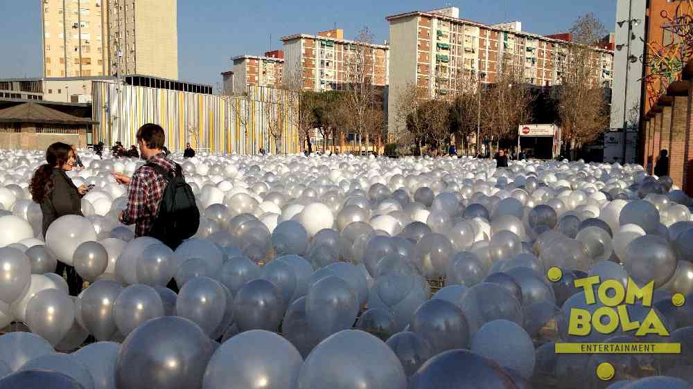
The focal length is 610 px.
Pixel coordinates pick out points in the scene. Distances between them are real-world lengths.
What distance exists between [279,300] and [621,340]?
2.26 meters

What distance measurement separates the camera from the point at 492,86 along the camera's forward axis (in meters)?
56.4

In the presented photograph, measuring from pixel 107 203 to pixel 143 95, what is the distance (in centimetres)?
4064

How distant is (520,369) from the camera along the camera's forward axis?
338 centimetres

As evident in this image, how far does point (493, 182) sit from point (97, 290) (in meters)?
9.83

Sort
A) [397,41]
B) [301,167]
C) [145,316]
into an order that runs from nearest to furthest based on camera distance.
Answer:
[145,316] → [301,167] → [397,41]

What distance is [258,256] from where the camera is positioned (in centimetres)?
670

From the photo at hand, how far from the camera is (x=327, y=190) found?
1034 centimetres

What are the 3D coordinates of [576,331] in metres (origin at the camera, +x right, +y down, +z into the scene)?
(1.50, 0.89, 3.95)

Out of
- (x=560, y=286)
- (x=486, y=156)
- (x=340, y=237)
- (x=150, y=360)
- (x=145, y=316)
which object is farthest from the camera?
(x=486, y=156)

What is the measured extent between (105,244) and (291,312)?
94.0 inches

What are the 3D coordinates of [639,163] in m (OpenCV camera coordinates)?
(14.42, -1.52, 29.84)

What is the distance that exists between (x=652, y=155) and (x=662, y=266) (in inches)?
764

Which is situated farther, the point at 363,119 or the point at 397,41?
the point at 397,41

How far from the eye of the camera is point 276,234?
23.0 ft

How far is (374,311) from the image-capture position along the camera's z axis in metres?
4.25

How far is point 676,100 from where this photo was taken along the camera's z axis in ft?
54.2

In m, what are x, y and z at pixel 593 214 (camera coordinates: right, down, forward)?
(3.27, 0.27, 8.02)

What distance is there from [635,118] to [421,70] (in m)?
41.9

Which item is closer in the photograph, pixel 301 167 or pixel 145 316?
pixel 145 316

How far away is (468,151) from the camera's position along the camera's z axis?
60.3 m

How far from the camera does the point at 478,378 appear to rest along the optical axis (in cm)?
227

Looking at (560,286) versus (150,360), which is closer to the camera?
(150,360)
